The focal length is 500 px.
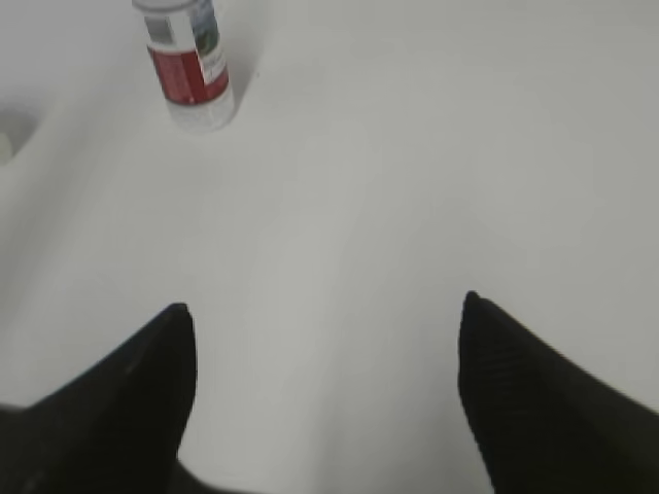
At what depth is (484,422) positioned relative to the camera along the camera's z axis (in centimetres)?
10.5

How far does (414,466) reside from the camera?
0.31 m

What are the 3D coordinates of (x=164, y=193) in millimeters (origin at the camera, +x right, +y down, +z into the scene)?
(-148, -30, 447)

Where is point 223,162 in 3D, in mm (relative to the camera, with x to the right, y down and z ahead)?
(-100, -61, 467)

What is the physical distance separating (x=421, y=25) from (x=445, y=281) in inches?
13.13

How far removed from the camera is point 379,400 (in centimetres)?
33.7

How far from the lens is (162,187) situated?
451 millimetres

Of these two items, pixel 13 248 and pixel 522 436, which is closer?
pixel 522 436

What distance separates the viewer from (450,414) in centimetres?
33.0

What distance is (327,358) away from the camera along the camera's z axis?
354mm

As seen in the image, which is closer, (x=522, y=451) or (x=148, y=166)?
(x=522, y=451)

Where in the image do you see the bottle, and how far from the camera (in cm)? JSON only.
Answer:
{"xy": [186, 61], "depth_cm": 42.1}

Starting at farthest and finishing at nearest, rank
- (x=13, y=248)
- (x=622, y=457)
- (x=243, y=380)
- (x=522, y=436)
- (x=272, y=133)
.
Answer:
1. (x=272, y=133)
2. (x=13, y=248)
3. (x=243, y=380)
4. (x=522, y=436)
5. (x=622, y=457)

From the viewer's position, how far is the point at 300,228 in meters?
0.42

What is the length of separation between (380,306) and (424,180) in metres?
0.13

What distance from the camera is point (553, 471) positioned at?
7.6cm

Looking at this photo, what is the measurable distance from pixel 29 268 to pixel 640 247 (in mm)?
484

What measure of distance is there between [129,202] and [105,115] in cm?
12.2
